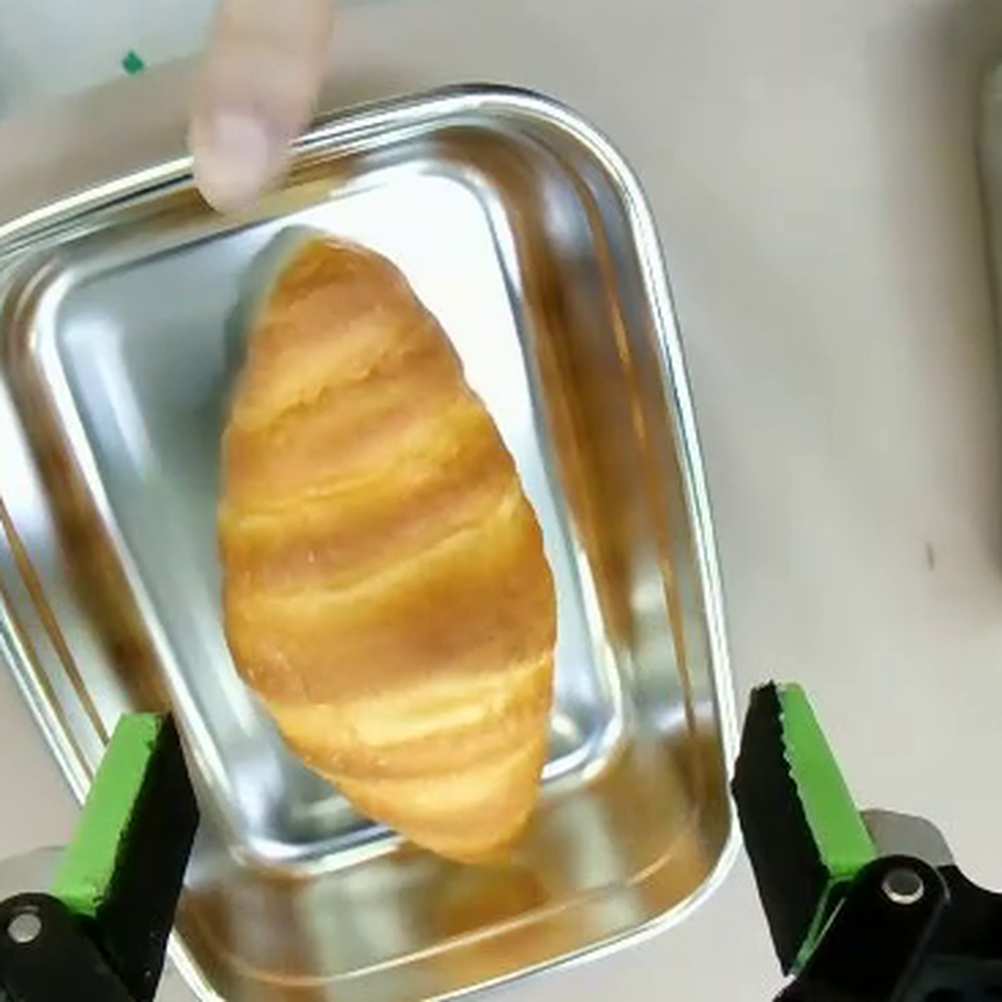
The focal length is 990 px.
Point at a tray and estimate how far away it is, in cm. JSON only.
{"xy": [77, 339], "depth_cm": 20.1}
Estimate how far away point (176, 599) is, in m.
0.224
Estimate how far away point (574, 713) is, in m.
0.249
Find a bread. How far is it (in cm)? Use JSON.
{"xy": [386, 574], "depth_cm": 17.6}
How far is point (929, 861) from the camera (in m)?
0.094
